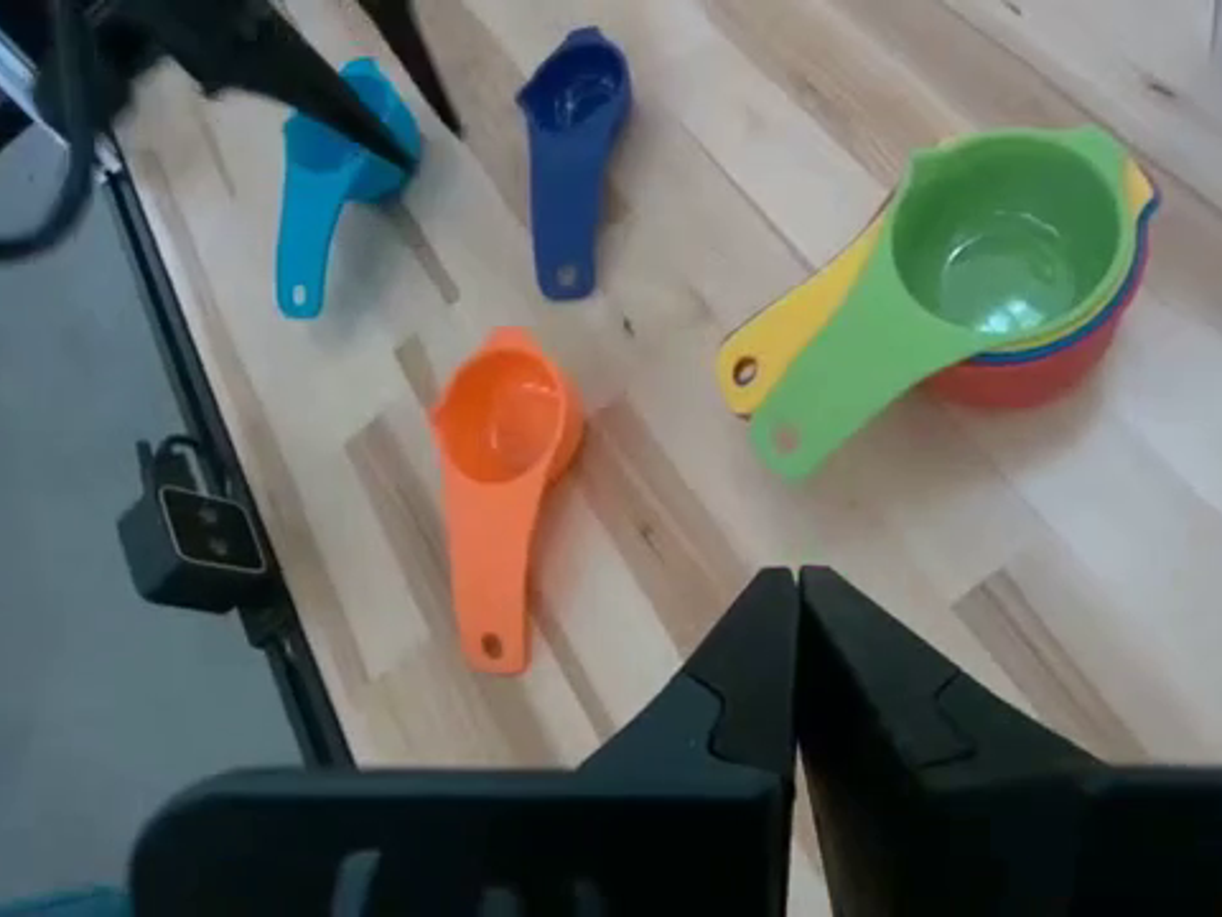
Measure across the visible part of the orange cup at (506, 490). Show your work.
Physical size ≈ 13.9 cm
Edge pixels: (506, 329), (506, 673)
Apparent size = 673 - 329 = 344 px
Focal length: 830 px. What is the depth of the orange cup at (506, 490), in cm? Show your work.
Distance from the camera = focal length * physical size / apparent size = 830 * 13.9 / 344 = 33.5 cm
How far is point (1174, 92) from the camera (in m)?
0.317
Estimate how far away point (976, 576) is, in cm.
28.5
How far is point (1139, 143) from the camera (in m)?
0.315
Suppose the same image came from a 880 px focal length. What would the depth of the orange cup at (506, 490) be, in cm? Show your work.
Distance from the camera = focal length * physical size / apparent size = 880 * 13.9 / 344 = 35.6 cm
